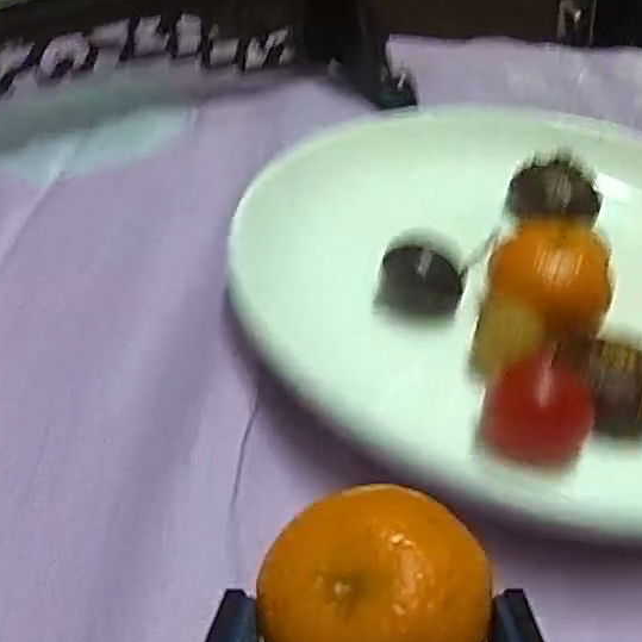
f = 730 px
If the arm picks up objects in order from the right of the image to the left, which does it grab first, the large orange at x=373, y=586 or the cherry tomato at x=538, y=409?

the cherry tomato

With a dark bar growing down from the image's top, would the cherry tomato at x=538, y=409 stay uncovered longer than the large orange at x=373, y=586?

no

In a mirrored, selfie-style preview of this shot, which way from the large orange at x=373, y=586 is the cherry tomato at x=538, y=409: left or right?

left

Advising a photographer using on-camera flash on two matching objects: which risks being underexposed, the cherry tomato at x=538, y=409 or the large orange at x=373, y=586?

the cherry tomato

